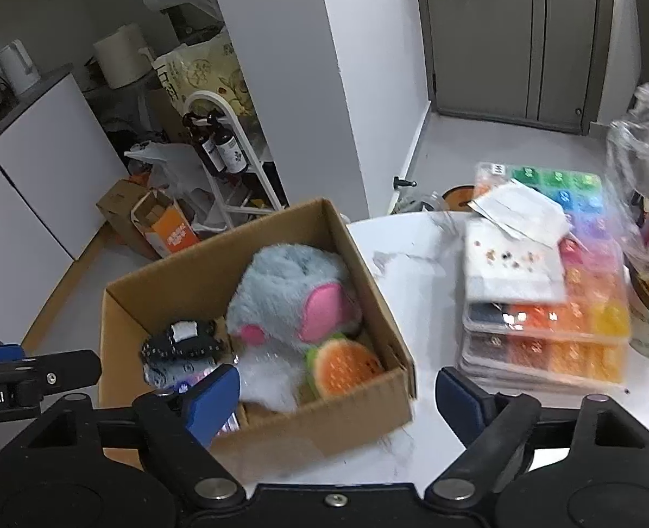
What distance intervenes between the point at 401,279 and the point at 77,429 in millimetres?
327

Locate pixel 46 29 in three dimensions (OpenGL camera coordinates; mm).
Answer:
(-1412, 1194, -1431)

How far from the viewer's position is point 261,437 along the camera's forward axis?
21.3 cm

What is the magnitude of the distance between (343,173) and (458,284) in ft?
2.409

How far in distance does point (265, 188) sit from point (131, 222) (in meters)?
0.550

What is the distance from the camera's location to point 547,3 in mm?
1148

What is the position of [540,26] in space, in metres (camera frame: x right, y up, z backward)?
(0.844, 0.950, -1.238)

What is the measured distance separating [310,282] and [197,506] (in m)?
0.225

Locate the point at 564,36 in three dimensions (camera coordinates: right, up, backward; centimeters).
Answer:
(94.4, 91.8, -122.0)

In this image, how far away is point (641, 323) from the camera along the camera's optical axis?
0.253m

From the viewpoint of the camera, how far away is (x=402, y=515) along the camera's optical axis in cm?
5.1

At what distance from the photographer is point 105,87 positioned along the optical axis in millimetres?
1548

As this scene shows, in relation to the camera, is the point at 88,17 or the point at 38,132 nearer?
the point at 38,132

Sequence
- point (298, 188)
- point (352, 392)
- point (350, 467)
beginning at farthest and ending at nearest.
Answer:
point (298, 188), point (350, 467), point (352, 392)

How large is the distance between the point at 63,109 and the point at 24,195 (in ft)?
1.234

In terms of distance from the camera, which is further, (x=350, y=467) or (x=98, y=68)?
(x=98, y=68)

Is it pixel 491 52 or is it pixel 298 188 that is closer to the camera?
pixel 298 188

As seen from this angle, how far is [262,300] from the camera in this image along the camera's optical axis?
0.275m

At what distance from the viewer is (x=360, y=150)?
39.06 inches

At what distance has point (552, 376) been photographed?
9.58 inches

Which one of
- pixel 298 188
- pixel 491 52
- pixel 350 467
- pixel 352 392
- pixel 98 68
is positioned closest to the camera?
pixel 352 392

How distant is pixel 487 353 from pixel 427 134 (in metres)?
1.573

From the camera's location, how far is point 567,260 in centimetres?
27.2
